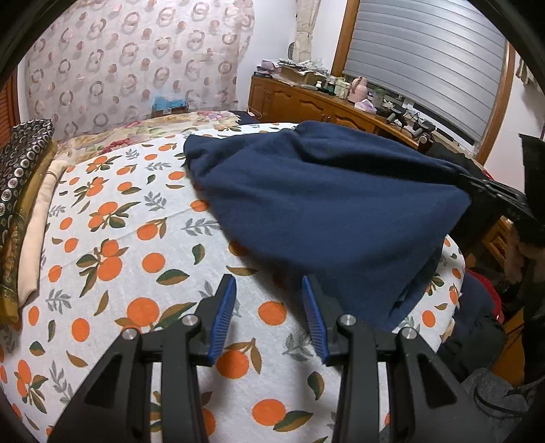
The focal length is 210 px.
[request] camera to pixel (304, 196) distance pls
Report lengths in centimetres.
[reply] 18.3 centimetres
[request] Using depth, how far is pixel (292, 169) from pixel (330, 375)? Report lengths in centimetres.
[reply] 18.9 centimetres
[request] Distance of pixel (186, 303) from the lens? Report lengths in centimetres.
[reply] 13.8 centimetres
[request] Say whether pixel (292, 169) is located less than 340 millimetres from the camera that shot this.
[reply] yes
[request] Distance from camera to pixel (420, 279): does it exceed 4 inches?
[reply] yes
